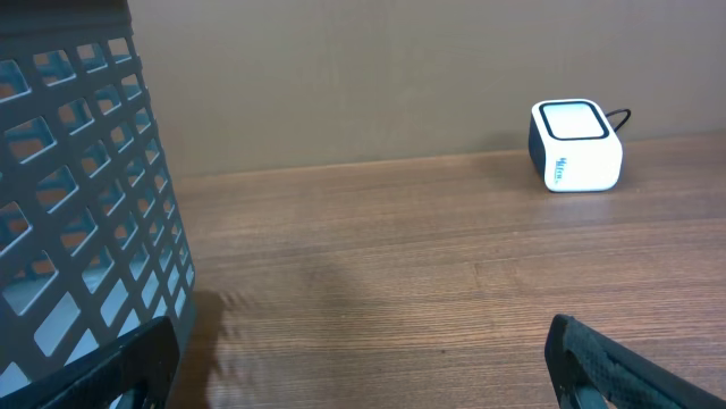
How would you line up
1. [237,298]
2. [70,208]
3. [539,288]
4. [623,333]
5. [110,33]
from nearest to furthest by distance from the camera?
1. [70,208]
2. [110,33]
3. [623,333]
4. [539,288]
5. [237,298]

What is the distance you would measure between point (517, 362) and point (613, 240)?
7.90 inches

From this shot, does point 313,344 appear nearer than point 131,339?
No

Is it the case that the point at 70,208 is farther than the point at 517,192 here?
No

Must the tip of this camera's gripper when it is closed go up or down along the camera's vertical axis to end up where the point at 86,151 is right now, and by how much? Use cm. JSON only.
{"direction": "up", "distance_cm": 6.2}

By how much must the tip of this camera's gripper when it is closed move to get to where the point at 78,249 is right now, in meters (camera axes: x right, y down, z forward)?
(-0.133, -0.013, 0.076)

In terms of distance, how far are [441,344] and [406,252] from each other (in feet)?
0.410

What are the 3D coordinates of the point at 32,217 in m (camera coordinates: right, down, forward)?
(-0.132, 0.005, 0.145)

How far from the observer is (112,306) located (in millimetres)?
197

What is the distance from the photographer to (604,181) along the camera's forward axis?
0.458 m

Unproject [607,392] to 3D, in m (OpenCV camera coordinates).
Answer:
(0.048, 0.037, 0.072)

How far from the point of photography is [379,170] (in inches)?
23.35

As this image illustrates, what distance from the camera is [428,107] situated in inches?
23.33

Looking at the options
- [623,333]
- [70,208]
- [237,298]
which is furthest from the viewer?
[237,298]

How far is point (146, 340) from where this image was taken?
83 mm

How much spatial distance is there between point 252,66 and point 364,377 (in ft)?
1.583

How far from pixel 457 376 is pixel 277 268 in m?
0.217

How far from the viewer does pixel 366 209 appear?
490 millimetres

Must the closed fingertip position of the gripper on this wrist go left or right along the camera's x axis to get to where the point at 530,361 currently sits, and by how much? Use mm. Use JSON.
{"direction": "right", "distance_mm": 126}

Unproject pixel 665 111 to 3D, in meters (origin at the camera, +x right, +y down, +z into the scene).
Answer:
(0.482, -0.149, 0.581)

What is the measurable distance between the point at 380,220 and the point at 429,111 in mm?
232

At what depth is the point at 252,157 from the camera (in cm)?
63.9

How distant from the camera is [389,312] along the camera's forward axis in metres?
0.330

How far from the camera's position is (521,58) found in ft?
1.812

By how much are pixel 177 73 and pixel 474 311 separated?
0.552m

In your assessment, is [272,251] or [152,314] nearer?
[152,314]

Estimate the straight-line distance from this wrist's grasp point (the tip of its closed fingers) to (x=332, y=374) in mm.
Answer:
211
